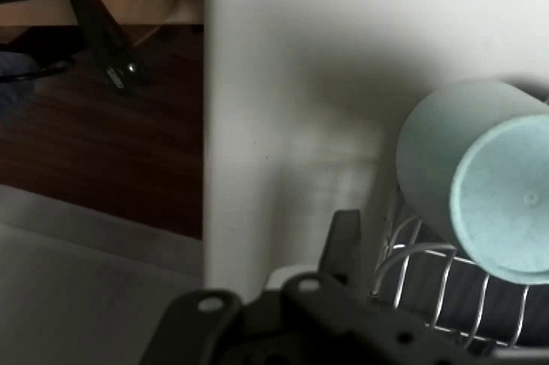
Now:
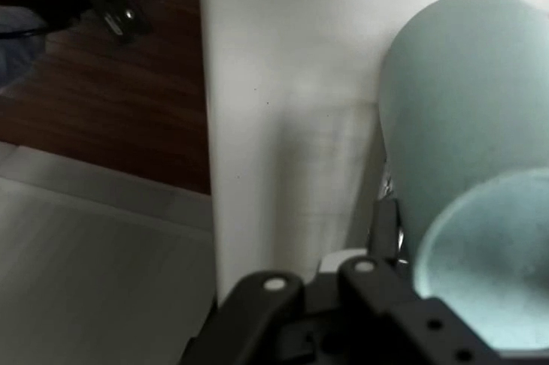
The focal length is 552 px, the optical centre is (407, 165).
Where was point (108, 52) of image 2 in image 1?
[98, 93]
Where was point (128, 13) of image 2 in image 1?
[130, 67]
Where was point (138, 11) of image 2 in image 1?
[140, 65]
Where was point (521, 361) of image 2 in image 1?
on the gripper
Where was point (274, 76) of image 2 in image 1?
[274, 132]
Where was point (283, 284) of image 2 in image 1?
on the gripper
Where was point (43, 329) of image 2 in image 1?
out of view
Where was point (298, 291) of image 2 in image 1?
on the gripper
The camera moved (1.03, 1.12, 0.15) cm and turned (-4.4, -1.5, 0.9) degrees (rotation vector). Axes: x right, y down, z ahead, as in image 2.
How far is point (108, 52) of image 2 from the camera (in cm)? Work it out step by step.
Same point in image 1: (98, 93)
Lens distortion: small
Corrected for the turn = (98, 93) rotated by (4.4, 1.5, -0.9) degrees = (112, 55)
Parallax in x = 112 - 108 = 4 px, too small to triangulate
Estimated depth ≈ 160.0 cm
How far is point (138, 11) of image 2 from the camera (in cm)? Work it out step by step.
Same point in image 1: (140, 65)
Lens distortion: small
Corrected for the turn = (140, 65) rotated by (4.4, 1.5, -0.9) degrees = (151, 26)
Parallax in y = 26 - 11 = 15 px
Pixels from centre = 26 - 165 = -139 px
Depth = (focal length * move down - pixels from centre * move ahead) / parallax = (552 * 1.12 - (-139) * 0.15) / 15 = (618.24 - (-20.85)) / 15 = 639.09 / 15 = 42.6 cm
